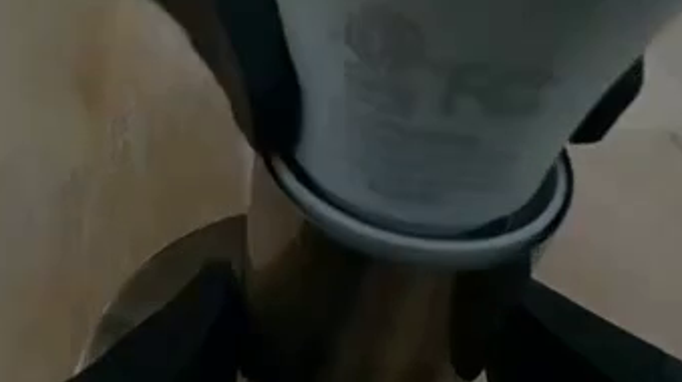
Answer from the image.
| sensor-to-point at (x=417, y=334) distance | 8.0 cm |
| the point at (x=546, y=274) depth (from camera) | 16.0 cm |
| lens-to-point at (x=167, y=135) distance | 17.2 cm |
| farther item, the point at (x=353, y=121) vs the point at (x=91, y=272) | The point at (x=91, y=272) |
| the point at (x=73, y=167) depth value | 15.9 cm |
| estimated depth of the point at (x=463, y=131) | 6.2 cm |
